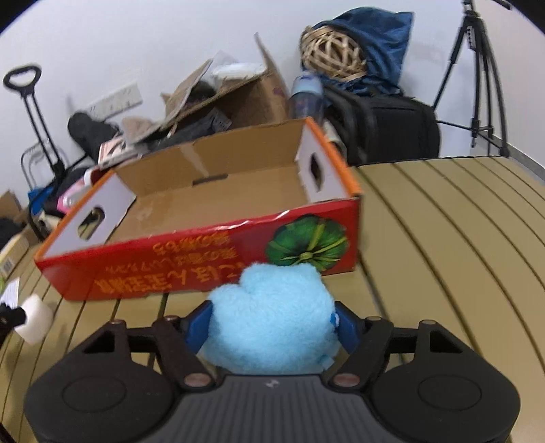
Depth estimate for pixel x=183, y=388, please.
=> 5.3 cm
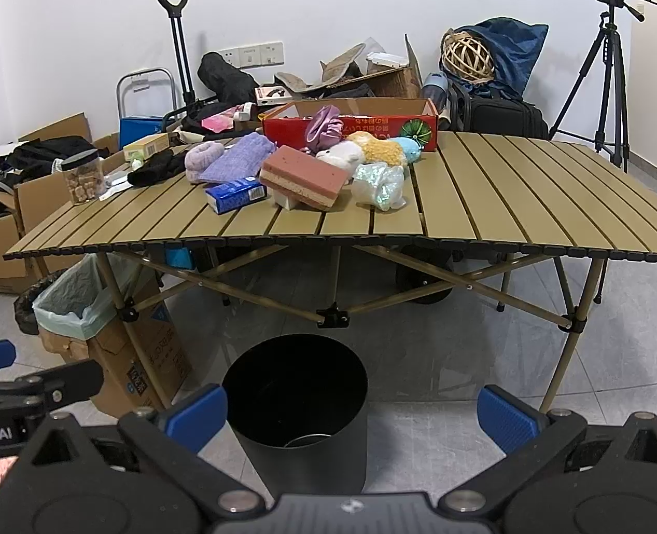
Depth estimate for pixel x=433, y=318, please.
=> 102.8 cm
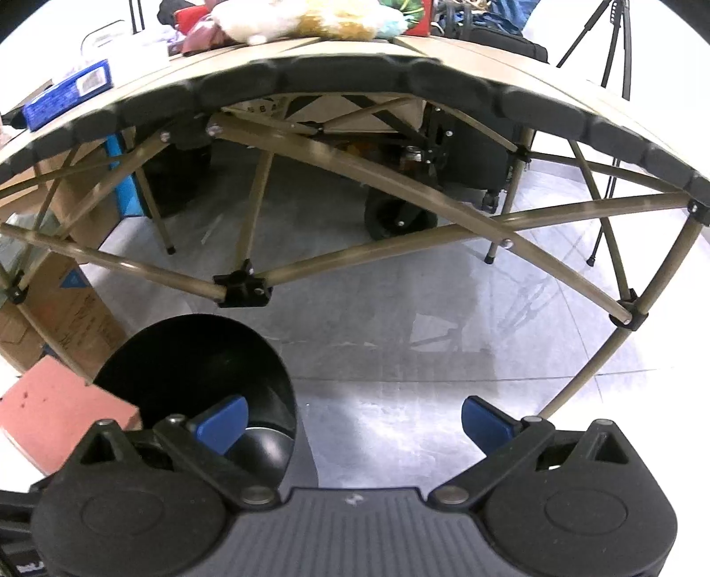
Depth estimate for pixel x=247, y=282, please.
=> 26.0 cm
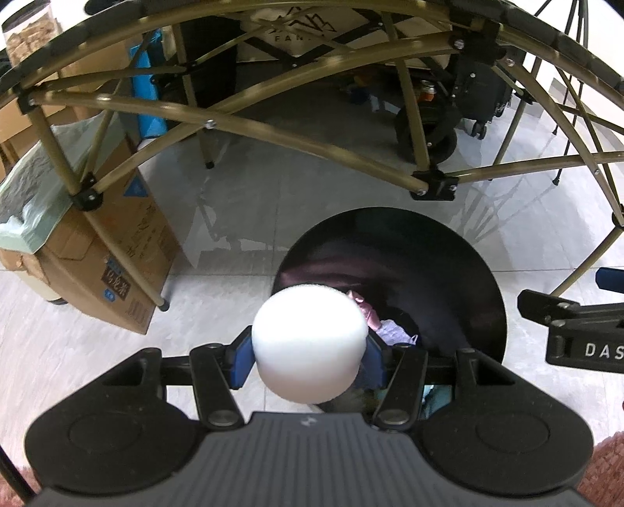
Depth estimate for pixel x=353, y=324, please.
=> 13.0 cm
